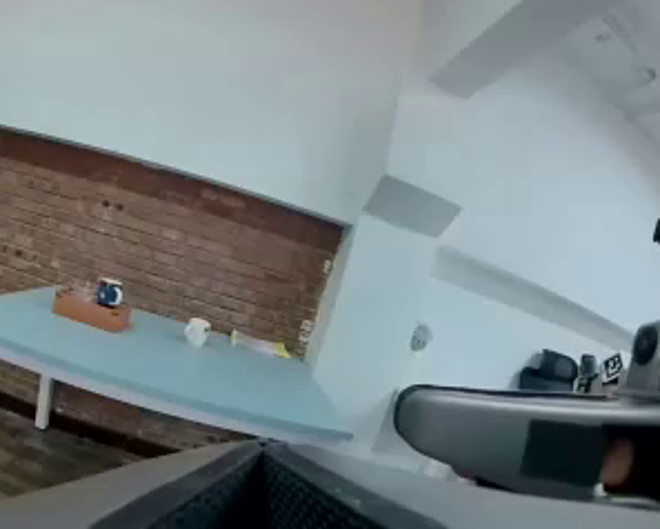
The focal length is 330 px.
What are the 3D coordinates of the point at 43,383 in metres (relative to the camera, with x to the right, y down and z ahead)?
(-1.353, 0.577, 1.180)

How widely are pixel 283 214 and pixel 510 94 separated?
4.720ft

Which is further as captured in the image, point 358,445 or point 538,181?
point 538,181

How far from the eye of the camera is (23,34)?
40.79 inches

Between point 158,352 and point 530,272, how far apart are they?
1.878 metres

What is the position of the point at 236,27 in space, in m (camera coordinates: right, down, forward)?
(-0.388, -1.126, 1.365)

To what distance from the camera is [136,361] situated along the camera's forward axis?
2.605 feet

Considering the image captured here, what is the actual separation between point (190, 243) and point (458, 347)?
153.8 centimetres

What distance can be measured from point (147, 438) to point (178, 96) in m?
1.667

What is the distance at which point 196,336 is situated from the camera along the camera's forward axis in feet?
3.664

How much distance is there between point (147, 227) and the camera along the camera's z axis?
1.383 meters

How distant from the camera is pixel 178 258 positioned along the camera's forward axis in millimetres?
1428

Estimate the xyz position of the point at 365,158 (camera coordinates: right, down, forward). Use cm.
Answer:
(17.2, -48.6, 155.0)

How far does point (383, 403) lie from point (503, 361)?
36.63 inches

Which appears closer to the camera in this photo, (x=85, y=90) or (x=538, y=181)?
(x=85, y=90)

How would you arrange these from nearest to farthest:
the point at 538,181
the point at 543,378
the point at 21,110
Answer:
the point at 21,110 → the point at 538,181 → the point at 543,378

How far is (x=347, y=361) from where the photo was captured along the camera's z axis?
4.809 feet

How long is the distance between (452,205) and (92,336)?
57.36 inches

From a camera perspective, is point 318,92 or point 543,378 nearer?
point 318,92

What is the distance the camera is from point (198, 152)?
4.346 feet

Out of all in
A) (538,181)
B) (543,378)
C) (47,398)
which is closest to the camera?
(47,398)

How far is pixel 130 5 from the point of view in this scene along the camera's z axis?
47.44 inches

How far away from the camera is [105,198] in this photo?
1318mm
